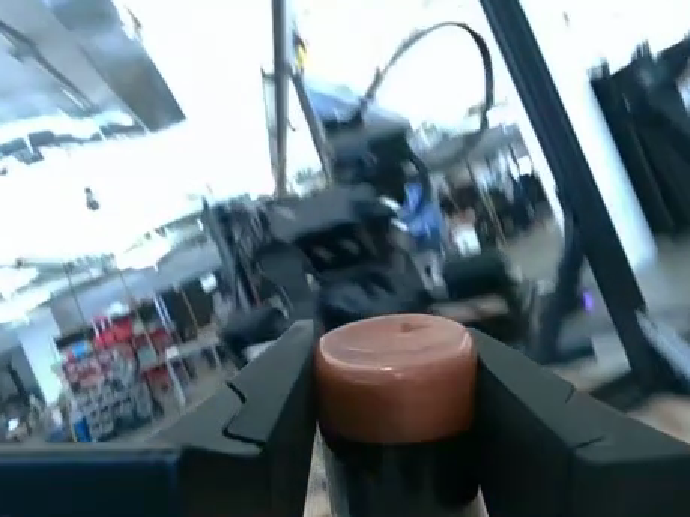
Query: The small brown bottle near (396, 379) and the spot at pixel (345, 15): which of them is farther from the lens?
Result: Of the small brown bottle near (396, 379) and the spot at pixel (345, 15), the one sitting further away is the spot at pixel (345, 15).
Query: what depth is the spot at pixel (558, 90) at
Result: The picture puts the spot at pixel (558, 90) at a depth of 59.1 centimetres.
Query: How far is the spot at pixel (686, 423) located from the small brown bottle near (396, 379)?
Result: The spot at pixel (686, 423) and the small brown bottle near (396, 379) are 61.4 centimetres apart.
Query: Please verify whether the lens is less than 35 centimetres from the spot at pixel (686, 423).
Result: Nope
